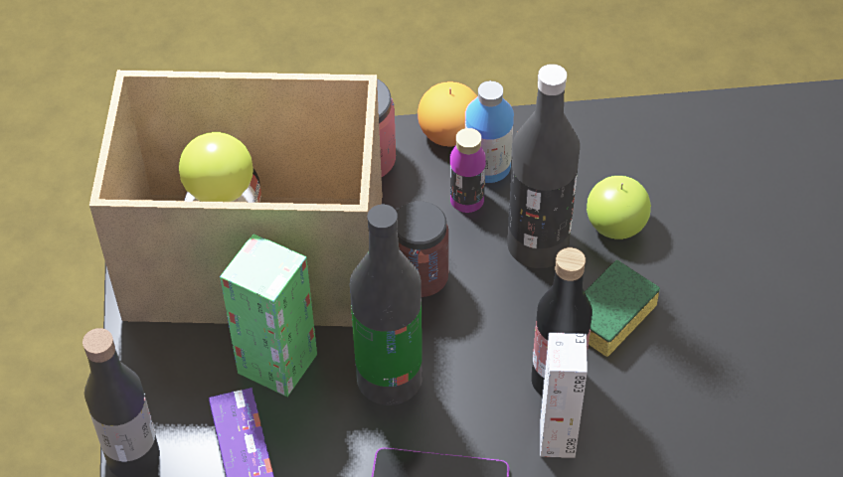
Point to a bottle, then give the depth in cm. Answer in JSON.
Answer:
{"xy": [543, 177], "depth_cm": 177.1}

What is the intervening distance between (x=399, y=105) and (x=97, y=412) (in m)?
1.466

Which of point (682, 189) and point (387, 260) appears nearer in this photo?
point (387, 260)

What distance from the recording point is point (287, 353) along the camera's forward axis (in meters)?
1.745

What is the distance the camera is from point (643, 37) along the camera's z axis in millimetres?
3104

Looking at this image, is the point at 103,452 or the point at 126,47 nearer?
the point at 103,452

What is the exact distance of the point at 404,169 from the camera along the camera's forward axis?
6.579 feet

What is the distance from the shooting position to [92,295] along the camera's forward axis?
2.733 meters

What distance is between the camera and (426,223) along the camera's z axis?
1.814 m

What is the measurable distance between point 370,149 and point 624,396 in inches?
16.00

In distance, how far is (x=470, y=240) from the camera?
1.935 meters

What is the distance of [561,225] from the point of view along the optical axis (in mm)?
1851

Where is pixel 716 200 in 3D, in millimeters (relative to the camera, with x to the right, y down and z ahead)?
(370, -48, 1971)

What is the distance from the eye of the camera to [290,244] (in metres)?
1.735

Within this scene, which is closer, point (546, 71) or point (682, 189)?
point (546, 71)

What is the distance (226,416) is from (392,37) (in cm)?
150.3

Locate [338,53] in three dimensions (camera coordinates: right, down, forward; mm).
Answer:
(-163, -364, 3084)

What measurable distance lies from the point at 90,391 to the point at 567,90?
1.592 metres
